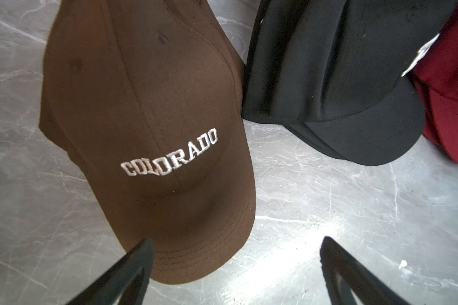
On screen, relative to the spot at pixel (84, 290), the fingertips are higher.
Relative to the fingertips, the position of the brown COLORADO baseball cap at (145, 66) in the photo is higher.
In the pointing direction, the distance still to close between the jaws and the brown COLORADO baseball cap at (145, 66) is 4.2 centimetres.
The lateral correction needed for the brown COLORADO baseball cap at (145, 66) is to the left.
